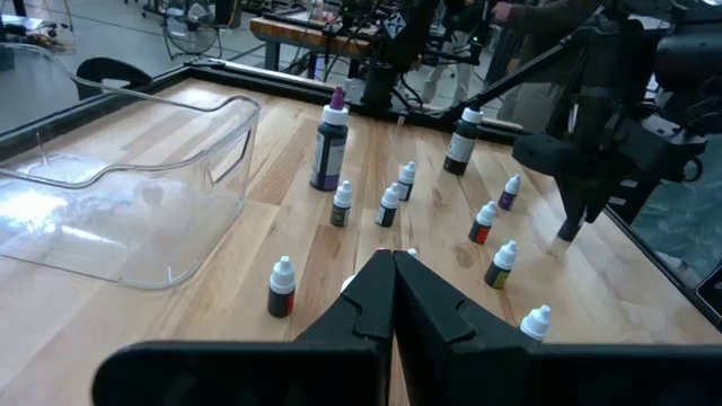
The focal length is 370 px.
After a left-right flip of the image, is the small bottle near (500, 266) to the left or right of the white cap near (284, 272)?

left

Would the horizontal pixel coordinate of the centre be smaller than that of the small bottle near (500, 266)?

yes

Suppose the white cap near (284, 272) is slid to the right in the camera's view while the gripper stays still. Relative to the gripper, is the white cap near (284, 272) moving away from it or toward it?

toward it

